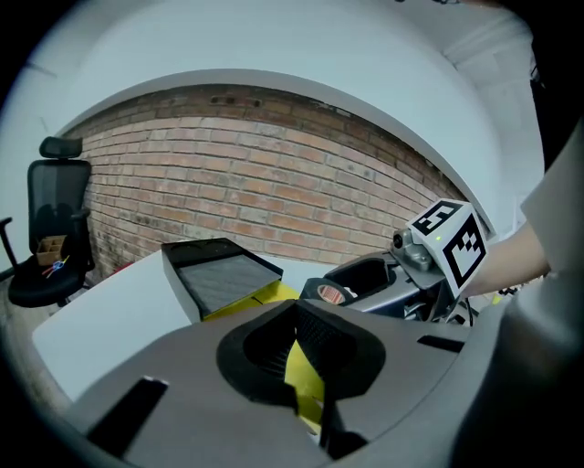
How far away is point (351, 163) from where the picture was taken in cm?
53.6

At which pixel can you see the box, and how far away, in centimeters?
(219, 274), 26.5 centimeters

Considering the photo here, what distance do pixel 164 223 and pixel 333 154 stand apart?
0.808 meters

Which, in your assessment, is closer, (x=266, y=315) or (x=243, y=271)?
(x=266, y=315)

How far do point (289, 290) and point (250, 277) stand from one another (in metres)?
0.095

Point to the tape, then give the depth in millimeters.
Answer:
(329, 293), 171 millimeters

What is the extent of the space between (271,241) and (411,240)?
49.6 centimetres

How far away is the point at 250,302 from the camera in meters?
0.283

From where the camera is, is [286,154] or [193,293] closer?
[193,293]

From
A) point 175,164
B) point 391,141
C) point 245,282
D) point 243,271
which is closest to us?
point 245,282

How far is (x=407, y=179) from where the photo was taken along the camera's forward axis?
0.582 meters

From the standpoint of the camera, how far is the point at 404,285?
107 millimetres

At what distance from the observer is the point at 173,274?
0.684ft

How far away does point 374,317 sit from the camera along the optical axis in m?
0.067

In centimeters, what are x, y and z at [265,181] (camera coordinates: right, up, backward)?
(-10.7, 20.5, -51.7)

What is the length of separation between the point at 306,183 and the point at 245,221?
0.947 ft

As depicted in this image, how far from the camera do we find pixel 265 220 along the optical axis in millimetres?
550

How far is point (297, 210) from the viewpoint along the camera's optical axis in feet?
1.823

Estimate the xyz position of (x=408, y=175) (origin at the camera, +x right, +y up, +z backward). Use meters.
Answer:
(0.613, 0.312, -0.577)
